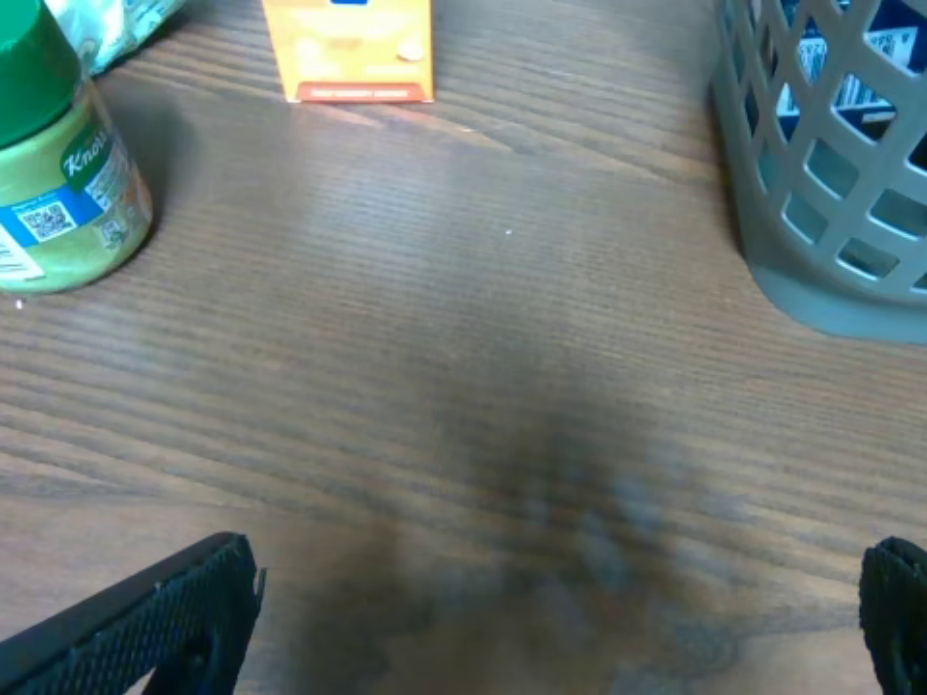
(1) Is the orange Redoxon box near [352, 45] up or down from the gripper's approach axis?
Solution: up
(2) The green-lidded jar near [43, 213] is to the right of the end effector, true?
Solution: no
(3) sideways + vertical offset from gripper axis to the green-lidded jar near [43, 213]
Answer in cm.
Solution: left by 15.9 centimetres, then up by 2.5 centimetres
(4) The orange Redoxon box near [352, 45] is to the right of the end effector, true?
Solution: no
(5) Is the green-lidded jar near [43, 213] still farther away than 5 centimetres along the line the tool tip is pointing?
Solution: yes
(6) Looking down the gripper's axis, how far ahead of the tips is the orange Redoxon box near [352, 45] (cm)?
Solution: 23.0 centimetres
